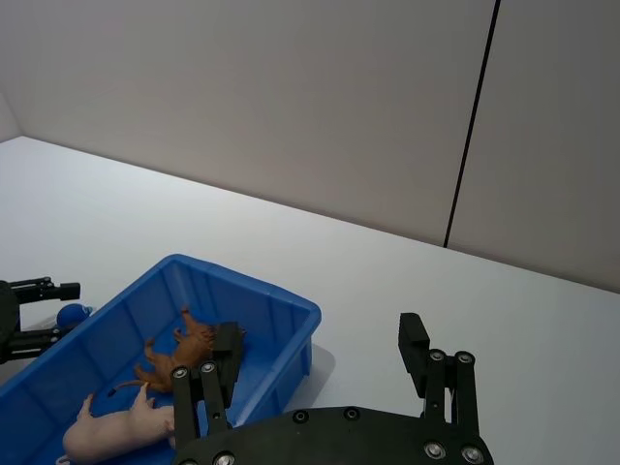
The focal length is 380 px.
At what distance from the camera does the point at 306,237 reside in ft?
1.720

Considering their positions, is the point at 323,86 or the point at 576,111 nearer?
the point at 576,111

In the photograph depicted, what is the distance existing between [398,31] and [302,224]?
0.889ft

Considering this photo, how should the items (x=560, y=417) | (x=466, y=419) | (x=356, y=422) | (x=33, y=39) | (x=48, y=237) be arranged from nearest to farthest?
(x=356, y=422) → (x=466, y=419) → (x=560, y=417) → (x=48, y=237) → (x=33, y=39)

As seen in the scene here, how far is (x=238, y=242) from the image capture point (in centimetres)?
52.3

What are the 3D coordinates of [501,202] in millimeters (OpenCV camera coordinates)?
(221, -34, 435)

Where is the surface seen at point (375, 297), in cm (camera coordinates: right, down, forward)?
(7.6, 7.3, 43.1)

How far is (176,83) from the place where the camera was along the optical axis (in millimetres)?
574

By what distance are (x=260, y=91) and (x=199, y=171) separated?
0.205 metres

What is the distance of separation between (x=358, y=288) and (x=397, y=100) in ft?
0.720

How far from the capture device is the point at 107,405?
0.333 metres

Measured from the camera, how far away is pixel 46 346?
1.083ft

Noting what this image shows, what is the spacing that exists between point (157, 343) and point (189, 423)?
11.27 inches

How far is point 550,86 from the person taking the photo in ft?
1.158

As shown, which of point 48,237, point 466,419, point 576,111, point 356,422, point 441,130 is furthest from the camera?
point 48,237

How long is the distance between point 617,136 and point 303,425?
0.399 m

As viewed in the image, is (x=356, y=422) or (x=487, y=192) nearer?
(x=356, y=422)

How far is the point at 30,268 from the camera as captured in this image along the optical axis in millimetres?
497

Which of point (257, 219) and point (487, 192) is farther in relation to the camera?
point (257, 219)

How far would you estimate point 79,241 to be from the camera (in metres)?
0.541

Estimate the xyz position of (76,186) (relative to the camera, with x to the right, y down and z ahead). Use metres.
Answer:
(-0.407, -0.082, 0.664)

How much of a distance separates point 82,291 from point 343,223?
0.347 m

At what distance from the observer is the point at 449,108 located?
0.409m
